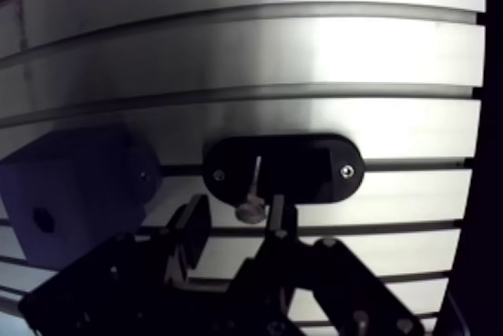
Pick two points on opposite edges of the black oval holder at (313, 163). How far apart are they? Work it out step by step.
Real span: about 10.2 cm
Edge pixels: (203, 172), (364, 167)
Apparent span = sqrt((364 - 203)^2 + (172 - 167)^2) = 161 px
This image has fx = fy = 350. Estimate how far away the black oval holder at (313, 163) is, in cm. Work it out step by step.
Depth = focal length * real span / apparent span = 350 * 10.2 / 161 = 22.2 cm
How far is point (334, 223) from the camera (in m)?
0.245
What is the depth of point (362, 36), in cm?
19.4
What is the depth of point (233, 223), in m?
0.246
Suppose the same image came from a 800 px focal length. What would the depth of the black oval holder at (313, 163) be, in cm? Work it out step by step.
Depth = focal length * real span / apparent span = 800 * 10.2 / 161 = 50.7 cm
